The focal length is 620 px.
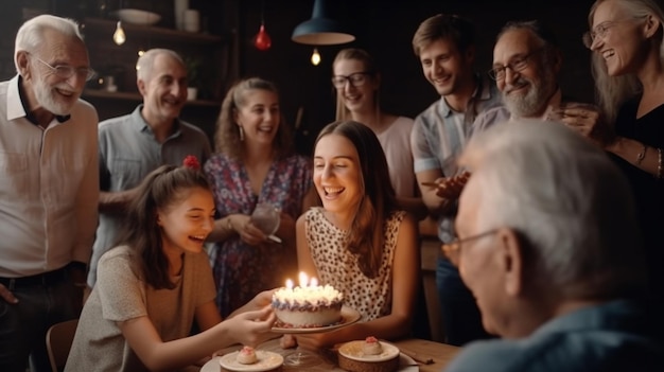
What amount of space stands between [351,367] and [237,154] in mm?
1586

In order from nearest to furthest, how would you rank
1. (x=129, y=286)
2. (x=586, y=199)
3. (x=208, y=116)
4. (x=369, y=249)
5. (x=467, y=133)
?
1. (x=586, y=199)
2. (x=129, y=286)
3. (x=369, y=249)
4. (x=467, y=133)
5. (x=208, y=116)

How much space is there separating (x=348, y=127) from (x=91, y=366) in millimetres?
1274

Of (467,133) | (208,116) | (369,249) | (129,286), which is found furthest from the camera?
(208,116)

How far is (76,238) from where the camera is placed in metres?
2.69

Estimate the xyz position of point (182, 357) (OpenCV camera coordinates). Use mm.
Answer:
(-451, 520, 1868)

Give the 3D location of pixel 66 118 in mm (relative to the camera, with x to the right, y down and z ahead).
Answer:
(-1105, -282, 2566)

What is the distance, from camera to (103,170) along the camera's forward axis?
124 inches

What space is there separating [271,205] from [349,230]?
53 centimetres

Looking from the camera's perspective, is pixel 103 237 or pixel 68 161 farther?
pixel 103 237

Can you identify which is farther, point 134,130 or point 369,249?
point 134,130

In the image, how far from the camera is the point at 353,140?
2.45 m

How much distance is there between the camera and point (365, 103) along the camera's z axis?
10.9 feet

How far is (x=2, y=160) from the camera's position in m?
2.40

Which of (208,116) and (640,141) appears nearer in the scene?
(640,141)

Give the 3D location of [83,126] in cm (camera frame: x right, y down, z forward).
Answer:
(-108, -26, 268)

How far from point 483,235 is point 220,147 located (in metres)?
2.34

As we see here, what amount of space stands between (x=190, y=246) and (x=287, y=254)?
0.97m

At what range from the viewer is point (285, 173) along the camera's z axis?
3.05m

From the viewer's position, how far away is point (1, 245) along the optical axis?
2.44 m

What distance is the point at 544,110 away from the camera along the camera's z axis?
2562 mm

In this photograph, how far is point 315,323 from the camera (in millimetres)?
1866

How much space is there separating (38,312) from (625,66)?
2.41 m
